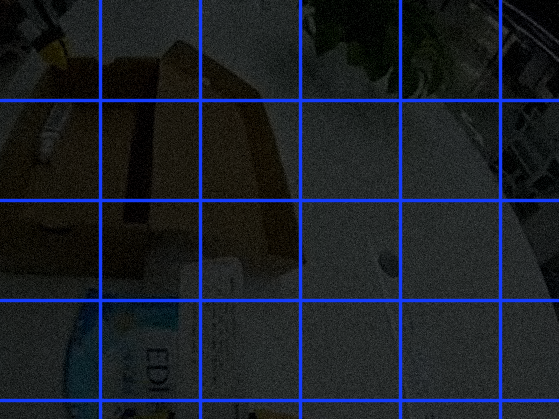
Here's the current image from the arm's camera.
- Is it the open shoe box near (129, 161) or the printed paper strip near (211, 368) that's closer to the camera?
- The printed paper strip.
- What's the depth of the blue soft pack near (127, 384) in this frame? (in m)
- About 0.211 metres.
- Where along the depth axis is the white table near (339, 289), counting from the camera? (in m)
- About 0.390 metres.
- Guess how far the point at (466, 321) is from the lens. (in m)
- About 0.447 metres.
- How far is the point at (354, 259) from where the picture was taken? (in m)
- About 0.429 metres.
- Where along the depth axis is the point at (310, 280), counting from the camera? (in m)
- About 0.382 metres.
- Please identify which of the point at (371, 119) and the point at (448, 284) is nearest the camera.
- The point at (448, 284).
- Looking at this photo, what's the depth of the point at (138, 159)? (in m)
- About 0.400 metres.
